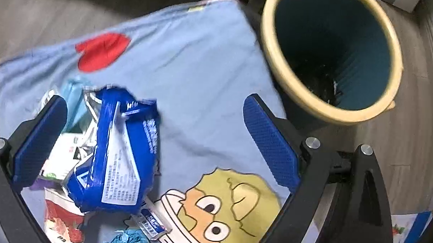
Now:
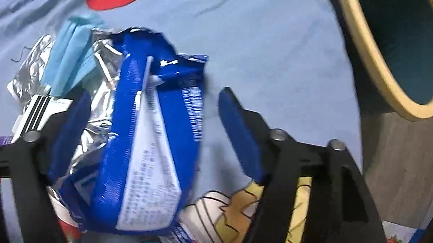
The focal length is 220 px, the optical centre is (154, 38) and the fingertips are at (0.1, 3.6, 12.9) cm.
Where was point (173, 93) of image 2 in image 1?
[137, 124]
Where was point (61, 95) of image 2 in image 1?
[65, 130]
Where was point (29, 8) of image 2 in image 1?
[35, 71]
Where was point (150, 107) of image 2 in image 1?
[120, 132]
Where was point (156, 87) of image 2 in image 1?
[125, 121]
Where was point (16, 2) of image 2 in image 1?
[25, 66]
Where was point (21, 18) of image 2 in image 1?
[30, 79]
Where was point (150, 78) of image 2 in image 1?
[119, 115]
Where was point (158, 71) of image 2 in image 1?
[125, 110]
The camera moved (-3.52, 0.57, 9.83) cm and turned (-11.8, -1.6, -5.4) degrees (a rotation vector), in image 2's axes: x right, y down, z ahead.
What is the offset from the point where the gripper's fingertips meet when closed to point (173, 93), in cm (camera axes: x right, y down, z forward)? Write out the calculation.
In image 1: (137, 124)
Lens distortion: too large to triangulate
Depth: about 15.8 cm
Right of the camera: about 1.4 cm
Down from the camera: about 4.1 cm
Offset = (right, down, depth) - fingertips = (1.4, 4.1, 15.8) - (0.1, 3.6, 12.9) = (1.3, 0.5, 2.9) cm
Between the fingers? no
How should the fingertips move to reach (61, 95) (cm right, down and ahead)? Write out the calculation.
In image 1: (65, 130)
Lens distortion: too large to triangulate
Depth: about 17.6 cm
Right of the camera: about -8.2 cm
Down from the camera: about 5.0 cm
Offset = (right, down, depth) - fingertips = (-8.2, 5.0, 17.6) - (0.1, 3.6, 12.9) = (-8.3, 1.4, 4.7) cm
Between the fingers? no
